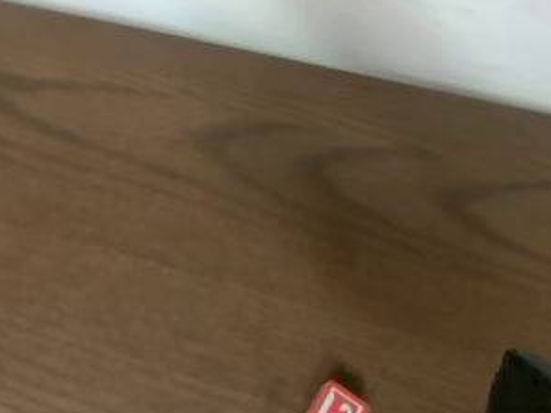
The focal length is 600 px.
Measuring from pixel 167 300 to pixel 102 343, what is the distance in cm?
5.4

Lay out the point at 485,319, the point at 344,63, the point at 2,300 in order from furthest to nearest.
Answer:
the point at 344,63
the point at 485,319
the point at 2,300

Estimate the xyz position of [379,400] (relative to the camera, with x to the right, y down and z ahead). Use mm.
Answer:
(69, 132, 430)

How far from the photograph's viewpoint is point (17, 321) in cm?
41.8

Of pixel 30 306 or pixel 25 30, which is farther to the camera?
pixel 25 30

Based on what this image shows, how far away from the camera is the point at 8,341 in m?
0.41

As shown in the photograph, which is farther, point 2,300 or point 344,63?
point 344,63

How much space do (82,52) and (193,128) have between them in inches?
5.02

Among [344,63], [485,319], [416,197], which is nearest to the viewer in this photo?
[485,319]

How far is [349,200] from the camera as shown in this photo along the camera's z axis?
0.49 metres

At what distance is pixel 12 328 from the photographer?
0.41 meters

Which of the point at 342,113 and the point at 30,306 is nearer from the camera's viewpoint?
the point at 30,306

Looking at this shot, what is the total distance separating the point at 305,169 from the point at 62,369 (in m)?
0.24

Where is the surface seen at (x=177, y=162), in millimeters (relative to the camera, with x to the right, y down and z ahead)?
(-80, -36, 484)

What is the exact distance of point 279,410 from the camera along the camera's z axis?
41.8cm

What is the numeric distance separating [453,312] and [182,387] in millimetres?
204

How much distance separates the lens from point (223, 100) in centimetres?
51.4

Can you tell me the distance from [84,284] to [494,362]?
298 millimetres

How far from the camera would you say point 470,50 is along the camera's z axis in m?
0.54

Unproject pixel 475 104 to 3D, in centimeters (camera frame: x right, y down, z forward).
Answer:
(17.3, -9.0, 54.3)

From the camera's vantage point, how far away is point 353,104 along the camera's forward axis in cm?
52.7

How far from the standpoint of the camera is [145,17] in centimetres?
57.4

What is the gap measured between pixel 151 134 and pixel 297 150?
122 millimetres
